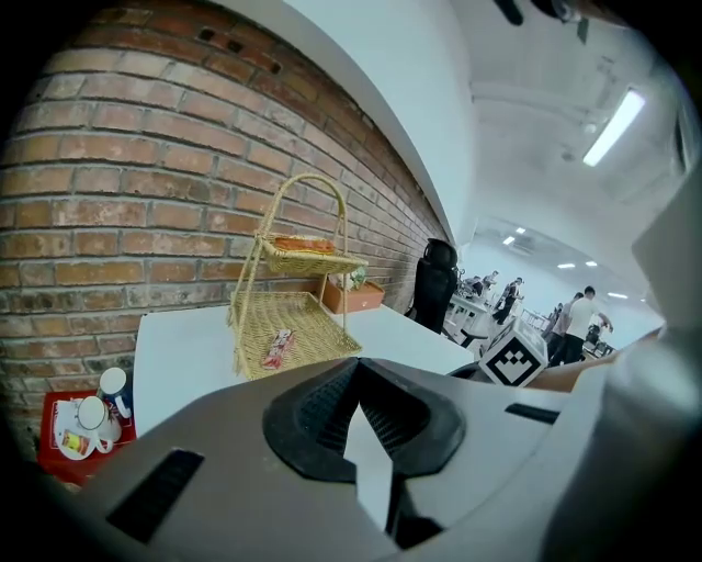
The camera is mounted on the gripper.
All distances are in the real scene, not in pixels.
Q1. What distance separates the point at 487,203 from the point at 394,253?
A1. ~256.0 centimeters

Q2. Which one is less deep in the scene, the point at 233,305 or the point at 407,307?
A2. Looks like the point at 233,305.

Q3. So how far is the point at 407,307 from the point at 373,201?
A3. They're about 154.3 centimeters apart.

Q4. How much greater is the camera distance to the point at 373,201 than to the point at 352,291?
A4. By about 11.1 centimeters.

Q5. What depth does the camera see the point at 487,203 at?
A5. That's 221.6 centimeters.

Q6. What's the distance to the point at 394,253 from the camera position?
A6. Estimated at 106.0 centimeters.

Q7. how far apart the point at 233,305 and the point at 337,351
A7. I get 23.8 centimeters.

